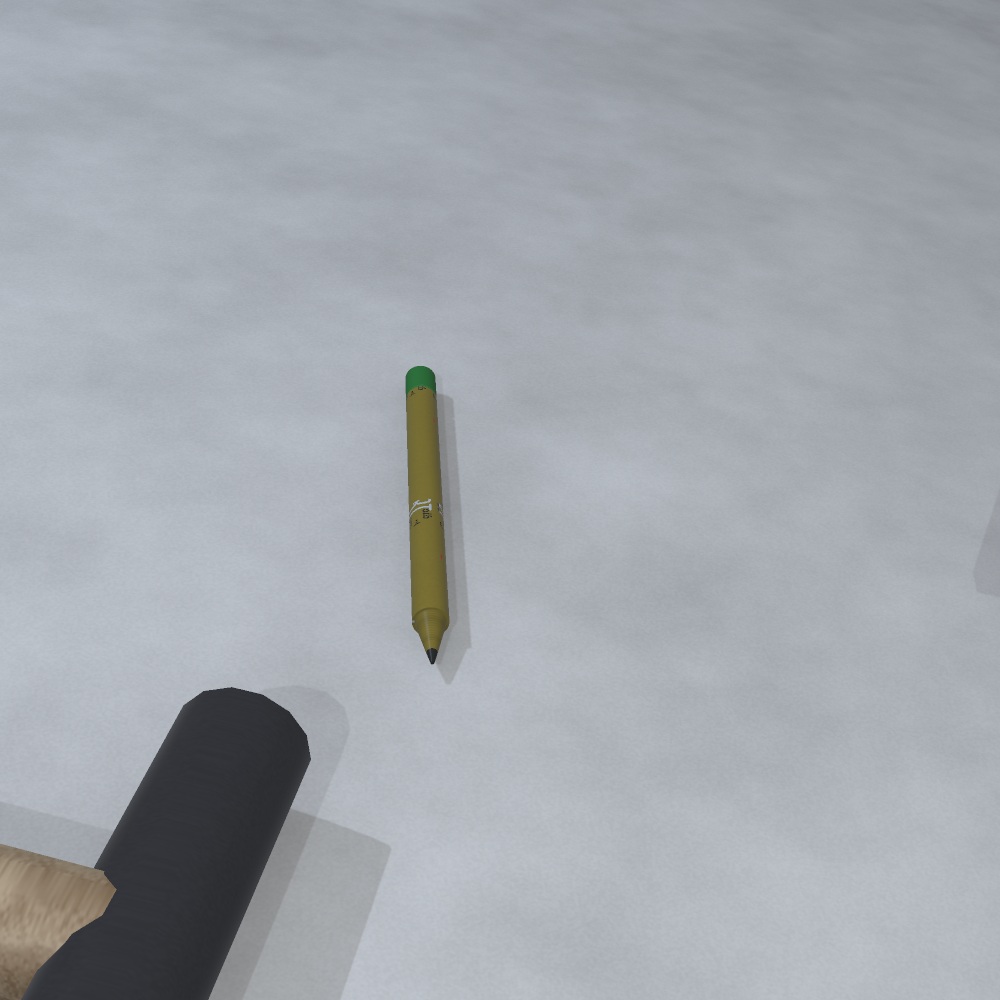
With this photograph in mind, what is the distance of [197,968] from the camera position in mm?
256

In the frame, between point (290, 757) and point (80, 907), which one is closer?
point (80, 907)

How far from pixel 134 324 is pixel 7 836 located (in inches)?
7.84

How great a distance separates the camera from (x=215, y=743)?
290 mm

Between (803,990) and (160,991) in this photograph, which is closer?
(160,991)

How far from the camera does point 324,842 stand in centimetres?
31.0

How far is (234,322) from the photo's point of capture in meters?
0.473

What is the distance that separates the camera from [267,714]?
0.300 metres

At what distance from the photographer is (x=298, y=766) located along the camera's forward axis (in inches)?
11.87

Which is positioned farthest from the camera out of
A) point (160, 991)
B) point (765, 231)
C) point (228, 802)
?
point (765, 231)

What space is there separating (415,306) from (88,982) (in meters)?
0.292

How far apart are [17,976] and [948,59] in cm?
71.2

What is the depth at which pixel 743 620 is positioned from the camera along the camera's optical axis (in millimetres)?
393

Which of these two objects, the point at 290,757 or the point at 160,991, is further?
the point at 290,757

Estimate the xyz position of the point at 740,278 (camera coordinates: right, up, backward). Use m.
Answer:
(0.083, 0.076, -0.559)

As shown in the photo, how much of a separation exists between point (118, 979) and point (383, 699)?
0.112 m

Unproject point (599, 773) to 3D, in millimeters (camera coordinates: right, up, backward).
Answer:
(21, -57, -339)

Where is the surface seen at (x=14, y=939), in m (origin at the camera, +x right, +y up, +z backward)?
(-0.076, -0.069, -0.253)

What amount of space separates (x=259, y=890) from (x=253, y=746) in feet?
0.091

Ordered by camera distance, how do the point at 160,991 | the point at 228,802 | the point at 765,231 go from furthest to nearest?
the point at 765,231 → the point at 228,802 → the point at 160,991

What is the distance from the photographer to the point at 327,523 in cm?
39.8

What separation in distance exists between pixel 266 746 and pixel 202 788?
17 millimetres

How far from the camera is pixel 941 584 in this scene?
421 mm
